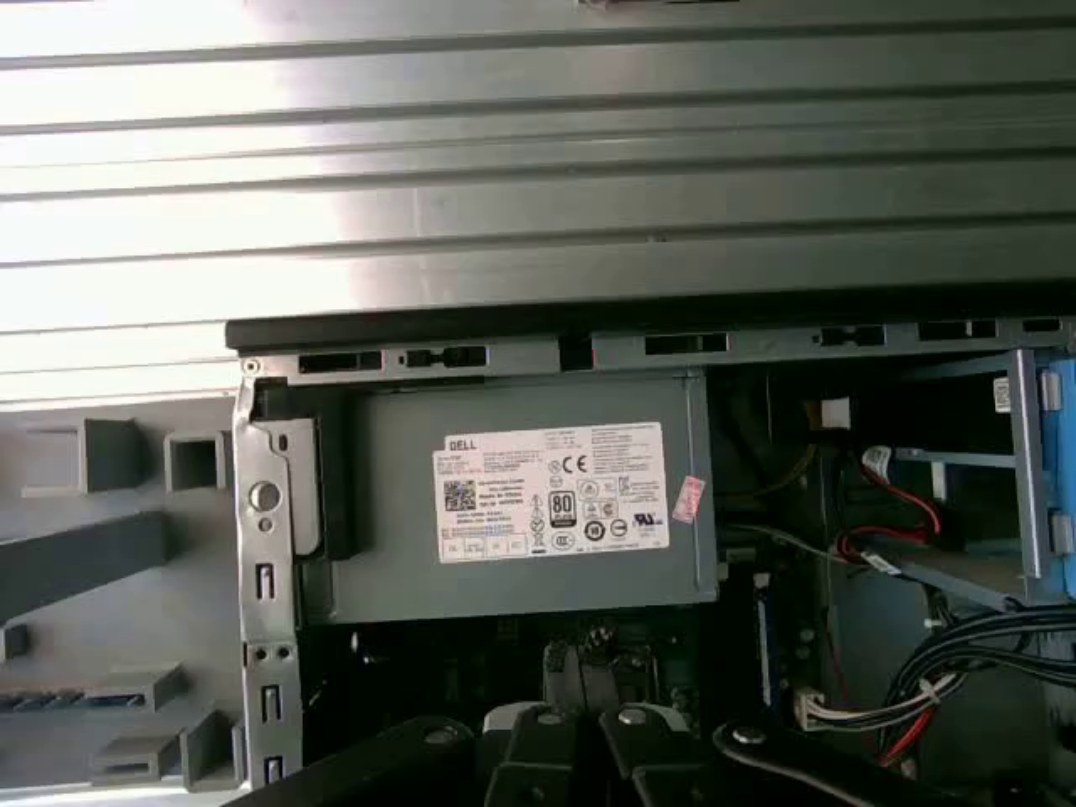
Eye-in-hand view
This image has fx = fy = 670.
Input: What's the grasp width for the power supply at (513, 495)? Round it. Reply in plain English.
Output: The real-world width of the power supply at (513, 495) is close to 8 cm.
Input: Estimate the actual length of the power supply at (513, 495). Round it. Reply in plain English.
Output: From one end to the other, the power supply at (513, 495) is roughly 12 cm.
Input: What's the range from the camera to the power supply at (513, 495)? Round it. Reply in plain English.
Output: The estimated depth of the power supply at (513, 495) from the camera is 22 cm.
